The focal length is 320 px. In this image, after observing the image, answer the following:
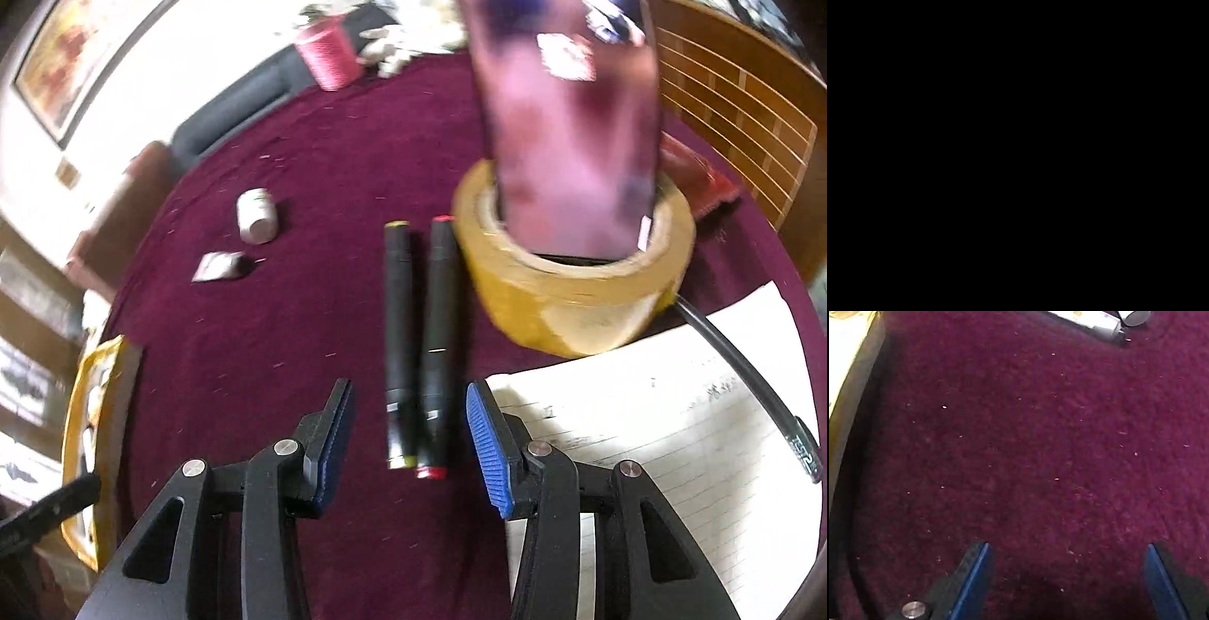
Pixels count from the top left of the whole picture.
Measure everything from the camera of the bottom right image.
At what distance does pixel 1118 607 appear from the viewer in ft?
0.59

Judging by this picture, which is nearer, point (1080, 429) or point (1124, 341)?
point (1080, 429)

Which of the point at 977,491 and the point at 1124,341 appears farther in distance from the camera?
the point at 1124,341

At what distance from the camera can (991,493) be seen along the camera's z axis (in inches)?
7.69

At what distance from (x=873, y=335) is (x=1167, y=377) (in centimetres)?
24.9

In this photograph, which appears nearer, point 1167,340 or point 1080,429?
point 1080,429

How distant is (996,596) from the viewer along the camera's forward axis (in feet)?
0.56

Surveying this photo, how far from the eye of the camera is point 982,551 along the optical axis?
11.1cm

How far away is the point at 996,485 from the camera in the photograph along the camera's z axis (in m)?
0.20

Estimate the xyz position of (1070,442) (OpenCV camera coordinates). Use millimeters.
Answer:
(35, -16, 220)

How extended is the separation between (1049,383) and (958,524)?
0.12m

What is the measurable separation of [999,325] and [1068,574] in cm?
19.9

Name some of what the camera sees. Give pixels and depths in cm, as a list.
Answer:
- dark red cloth (1018, 432): 21.6 cm

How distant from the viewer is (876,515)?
0.18 m

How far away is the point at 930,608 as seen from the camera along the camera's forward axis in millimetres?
81

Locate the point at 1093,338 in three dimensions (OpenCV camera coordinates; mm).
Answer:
(63, -113, 266)

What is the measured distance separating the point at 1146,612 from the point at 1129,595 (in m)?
0.02

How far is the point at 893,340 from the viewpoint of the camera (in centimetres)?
22.8
